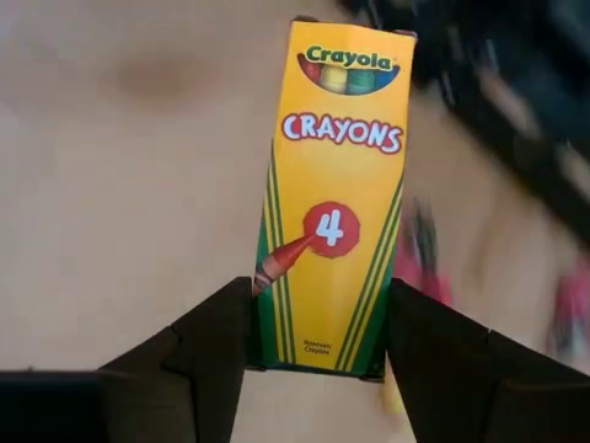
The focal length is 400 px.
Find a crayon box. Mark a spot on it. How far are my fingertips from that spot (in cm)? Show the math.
Where the fingertips would meet: at (314, 295), depth ≈ 11.0 cm
Crayon box: at (334, 198), depth ≈ 10.5 cm
Forward = object depth − fingertip depth = 10.5 − 11.0 = -0.5 cm
Right of the fingertips ≈ 0.5 cm
Down from the fingertips ≈ -2.6 cm
Straight-line distance = √(forward² + right² + down²) = √((-0.5)² + 0.5² + (-2.6)²) = 2.7 cm
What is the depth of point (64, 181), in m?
0.21
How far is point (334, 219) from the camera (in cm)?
10.4
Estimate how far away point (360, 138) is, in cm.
10.8
